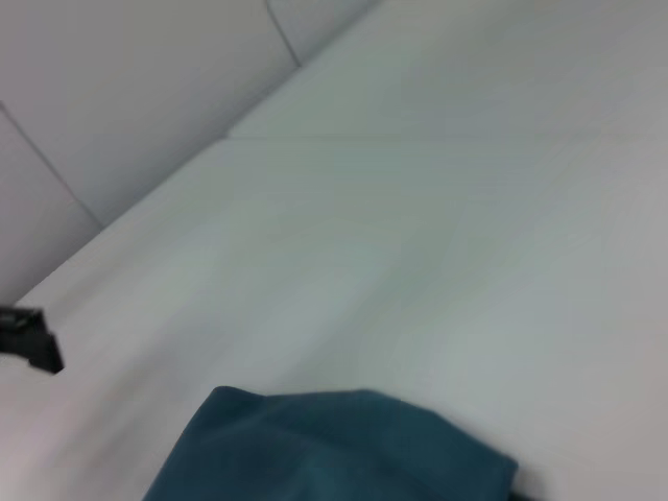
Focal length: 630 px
Seen from the camera, point (555, 354) lies at a depth of 33 centimetres.
In this photo, of point (424, 375) and point (464, 456), the more distant one is point (424, 375).
By my estimate, point (40, 238) is 84 centimetres from the camera.
Comparing point (494, 325) with point (488, 48), the object at greater depth is point (488, 48).
The distance between the lens and point (243, 453) is 36 centimetres.
Point (243, 453) and point (488, 48) are 56 centimetres apart.
